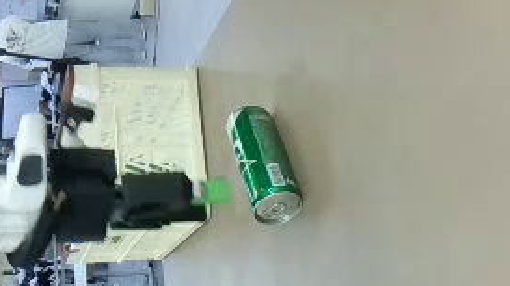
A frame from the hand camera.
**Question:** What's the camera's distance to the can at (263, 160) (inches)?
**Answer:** 26.4 in.

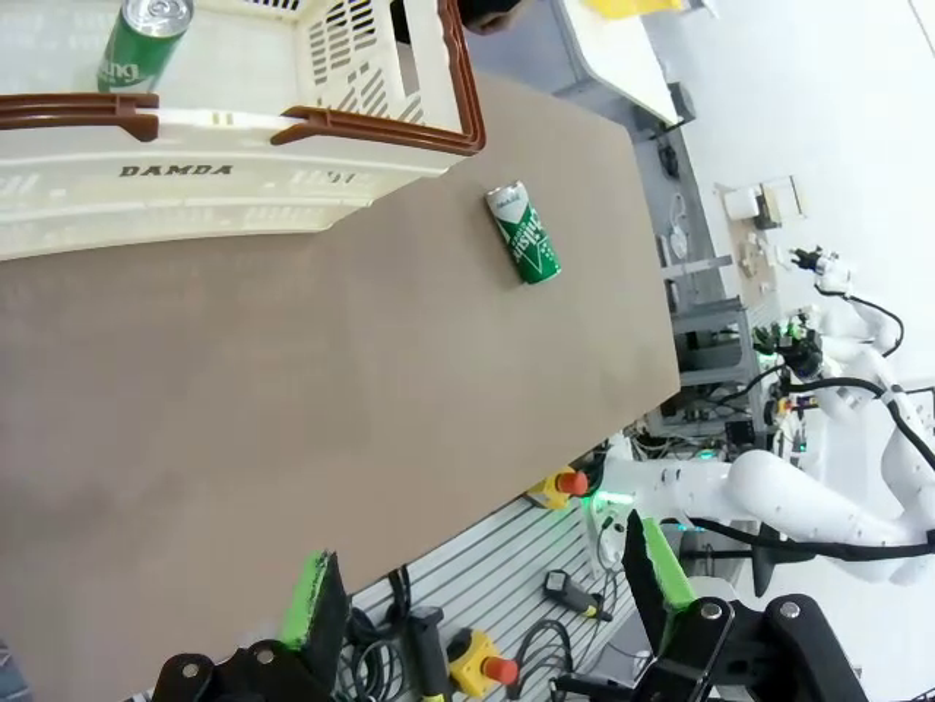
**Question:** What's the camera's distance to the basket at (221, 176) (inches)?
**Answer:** 11.3 in.

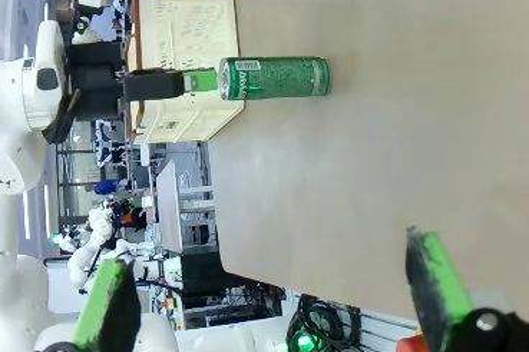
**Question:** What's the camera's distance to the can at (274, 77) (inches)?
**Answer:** 24.5 in.

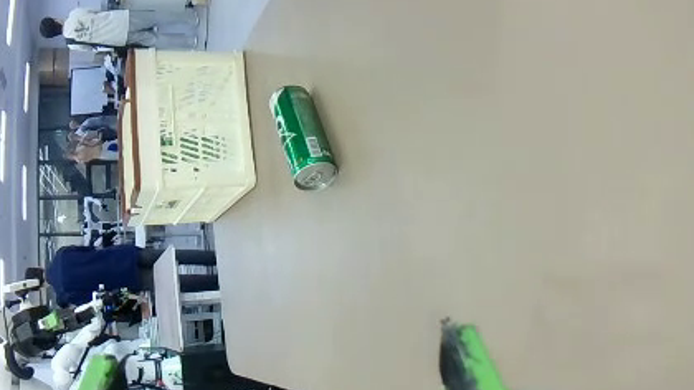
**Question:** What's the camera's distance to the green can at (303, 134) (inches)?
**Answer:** 26.4 in.

